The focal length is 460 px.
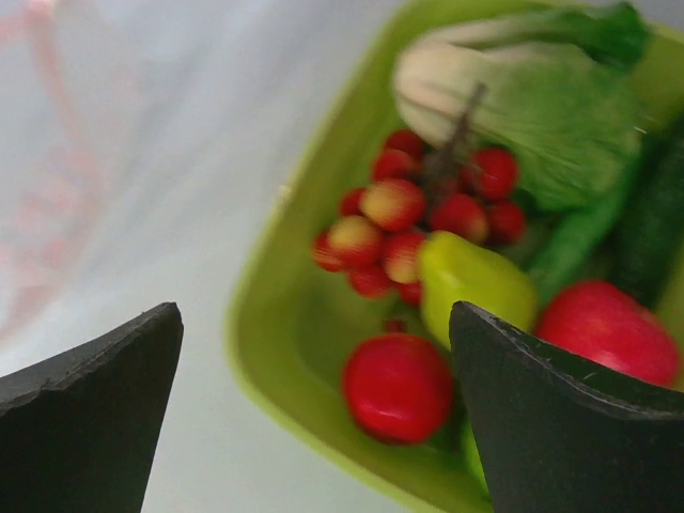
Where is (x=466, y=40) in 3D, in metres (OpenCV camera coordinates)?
(0.091, -0.159, 0.343)

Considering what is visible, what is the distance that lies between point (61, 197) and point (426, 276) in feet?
1.228

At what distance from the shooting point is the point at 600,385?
0.275ft

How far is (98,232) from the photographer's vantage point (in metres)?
0.427

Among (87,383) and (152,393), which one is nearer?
(87,383)

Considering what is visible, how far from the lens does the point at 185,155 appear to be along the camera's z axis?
440mm

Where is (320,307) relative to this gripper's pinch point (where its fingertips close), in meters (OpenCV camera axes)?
(-0.009, 0.024, 0.227)

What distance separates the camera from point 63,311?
0.409 metres

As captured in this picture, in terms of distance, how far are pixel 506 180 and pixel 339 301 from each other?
0.156 metres

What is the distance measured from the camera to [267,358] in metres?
0.333

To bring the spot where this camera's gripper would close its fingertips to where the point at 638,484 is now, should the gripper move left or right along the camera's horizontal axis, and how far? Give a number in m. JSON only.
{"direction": "right", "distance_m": 0.051}

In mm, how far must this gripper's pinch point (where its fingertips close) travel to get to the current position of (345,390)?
175

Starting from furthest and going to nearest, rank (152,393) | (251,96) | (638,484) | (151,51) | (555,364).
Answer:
(151,51), (251,96), (152,393), (555,364), (638,484)

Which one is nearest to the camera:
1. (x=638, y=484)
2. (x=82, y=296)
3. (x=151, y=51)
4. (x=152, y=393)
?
(x=638, y=484)

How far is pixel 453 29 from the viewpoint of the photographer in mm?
353

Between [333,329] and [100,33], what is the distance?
1.408 feet

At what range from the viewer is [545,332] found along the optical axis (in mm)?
297

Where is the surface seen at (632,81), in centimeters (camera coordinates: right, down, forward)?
(21.9, -13.2, 35.8)

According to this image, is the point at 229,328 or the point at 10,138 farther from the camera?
the point at 10,138

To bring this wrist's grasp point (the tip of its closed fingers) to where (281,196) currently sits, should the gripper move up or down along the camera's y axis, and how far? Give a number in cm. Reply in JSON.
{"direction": "up", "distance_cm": 6.1}

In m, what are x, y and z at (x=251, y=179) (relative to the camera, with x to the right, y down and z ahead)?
(-0.085, -0.072, 0.423)

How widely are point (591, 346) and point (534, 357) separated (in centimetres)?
21.2

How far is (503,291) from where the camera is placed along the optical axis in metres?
0.287

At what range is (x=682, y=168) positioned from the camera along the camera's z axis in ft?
1.068

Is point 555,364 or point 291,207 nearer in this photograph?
point 555,364

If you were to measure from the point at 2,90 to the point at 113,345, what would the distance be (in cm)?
56.0

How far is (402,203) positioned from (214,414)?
0.225 meters
